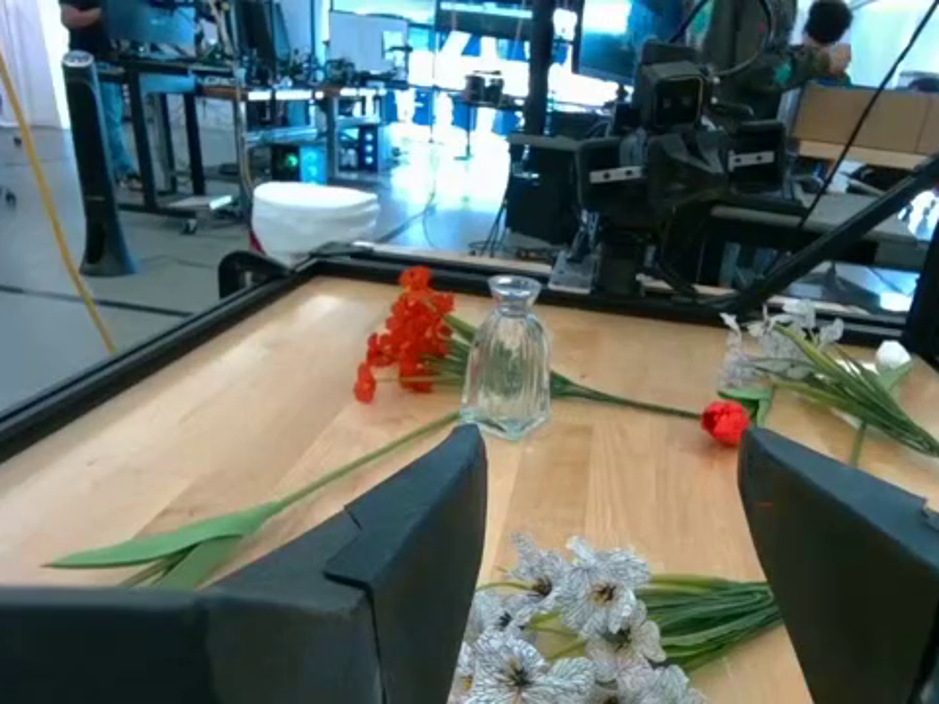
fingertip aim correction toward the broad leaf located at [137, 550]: 21.1 centimeters left / 13.2 centimeters down
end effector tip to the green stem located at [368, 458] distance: 34.9 centimeters
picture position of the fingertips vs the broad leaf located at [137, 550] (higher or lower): higher
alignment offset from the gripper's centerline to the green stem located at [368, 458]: 13.9 centimeters left / 15.3 centimeters down
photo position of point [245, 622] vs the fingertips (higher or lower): lower
